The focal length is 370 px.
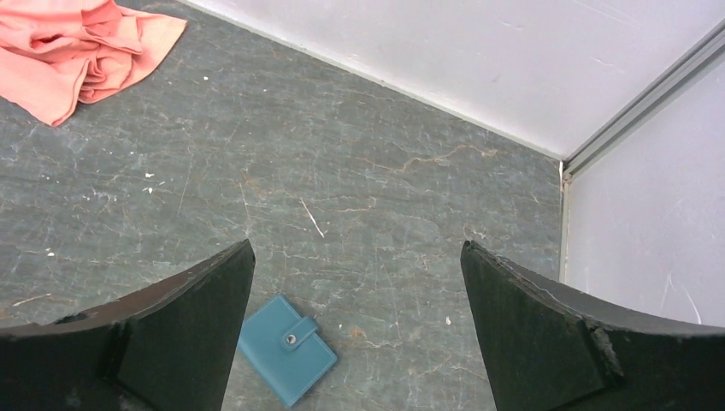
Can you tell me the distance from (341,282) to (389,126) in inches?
11.53

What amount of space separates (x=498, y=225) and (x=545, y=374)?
20.74 inches

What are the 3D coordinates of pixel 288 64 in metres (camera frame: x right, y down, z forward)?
(-0.130, -0.256, 0.665)

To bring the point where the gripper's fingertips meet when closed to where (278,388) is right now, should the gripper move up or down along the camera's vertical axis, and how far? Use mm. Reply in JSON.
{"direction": "down", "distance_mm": 178}

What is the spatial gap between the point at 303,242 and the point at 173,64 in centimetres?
38.5

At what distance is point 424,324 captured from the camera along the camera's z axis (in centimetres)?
47.9

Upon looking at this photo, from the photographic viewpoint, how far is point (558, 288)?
95 mm

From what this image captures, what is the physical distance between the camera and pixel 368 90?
67.3cm

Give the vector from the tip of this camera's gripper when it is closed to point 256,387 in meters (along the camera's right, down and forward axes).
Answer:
(-0.113, 0.183, 0.257)

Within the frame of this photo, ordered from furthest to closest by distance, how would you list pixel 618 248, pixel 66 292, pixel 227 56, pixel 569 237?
pixel 227 56 > pixel 569 237 > pixel 618 248 > pixel 66 292

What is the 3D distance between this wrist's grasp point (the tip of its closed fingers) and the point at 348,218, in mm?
384

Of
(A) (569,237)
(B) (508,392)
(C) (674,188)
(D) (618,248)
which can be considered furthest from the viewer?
(A) (569,237)

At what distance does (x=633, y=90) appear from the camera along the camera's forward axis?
566 millimetres

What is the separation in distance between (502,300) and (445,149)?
1.820 feet

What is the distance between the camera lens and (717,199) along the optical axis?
1.279 ft

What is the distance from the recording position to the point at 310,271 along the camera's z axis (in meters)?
0.48

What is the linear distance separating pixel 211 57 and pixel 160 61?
81 millimetres

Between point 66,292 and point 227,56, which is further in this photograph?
point 227,56

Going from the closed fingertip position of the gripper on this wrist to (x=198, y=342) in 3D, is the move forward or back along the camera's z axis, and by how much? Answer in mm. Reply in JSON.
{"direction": "back", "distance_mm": 51}

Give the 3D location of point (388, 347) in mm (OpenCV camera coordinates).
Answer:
(35, 173, 456)

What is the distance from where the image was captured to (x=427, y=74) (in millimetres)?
669

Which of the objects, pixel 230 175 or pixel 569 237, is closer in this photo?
pixel 230 175

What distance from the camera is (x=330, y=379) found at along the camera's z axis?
42.5 cm

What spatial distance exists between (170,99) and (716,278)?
72.1 centimetres

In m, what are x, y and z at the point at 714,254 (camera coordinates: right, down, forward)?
(0.356, 0.048, 0.369)

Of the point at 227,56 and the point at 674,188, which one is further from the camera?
the point at 227,56

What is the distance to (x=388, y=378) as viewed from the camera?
43.8 centimetres
